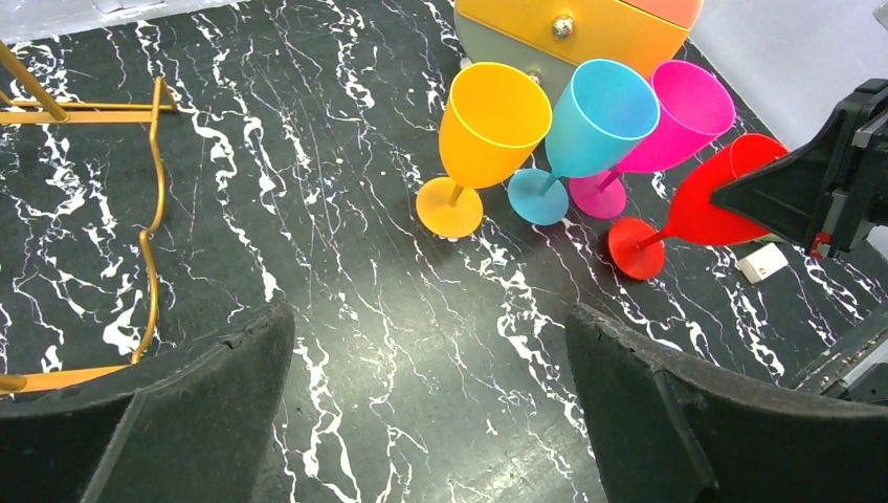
Input: If x were measured leftward from the right edge, which of the pink disc at [599, 203] and the image centre would have the higher x, the centre or the object?
Output: The centre.
Input: Reading the photo row by row from the top, which of the pink disc at [599, 203] or the yellow goblet at [497, 114] would you reach first?
Output: The yellow goblet.
